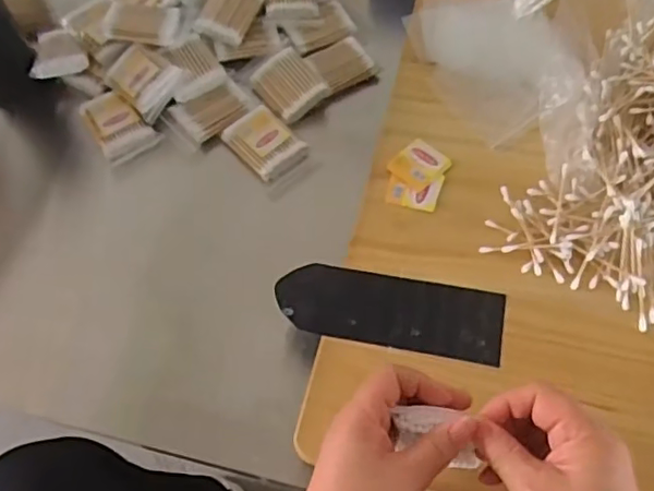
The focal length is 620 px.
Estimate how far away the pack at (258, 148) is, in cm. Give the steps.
Edges: (240, 118), (291, 168)
Actual size ≈ 7.3 cm
Size in the image = √((291 - 240)² + (168 - 118)²) = 71 px
Distance = focal length × actual size / size in the image = 620 × 7.3 / 71 = 63.7 cm
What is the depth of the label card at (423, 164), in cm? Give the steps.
Edges: (399, 151), (437, 178)
Actual size ≈ 4.2 cm
Size in the image = √((437 - 399)² + (178 - 151)²) = 47 px
Distance = focal length × actual size / size in the image = 620 × 4.2 / 47 = 55.4 cm
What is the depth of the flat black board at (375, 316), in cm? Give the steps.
Edges: (273, 292), (503, 329)
Actual size ≈ 18.7 cm
Size in the image = √((503 - 273)² + (329 - 292)²) = 233 px
Distance = focal length × actual size / size in the image = 620 × 18.7 / 233 = 49.8 cm
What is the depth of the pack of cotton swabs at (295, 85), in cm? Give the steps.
Edges: (266, 59), (310, 110)
Actual size ≈ 7.1 cm
Size in the image = √((310 - 266)² + (110 - 59)²) = 67 px
Distance = focal length × actual size / size in the image = 620 × 7.1 / 67 = 65.7 cm
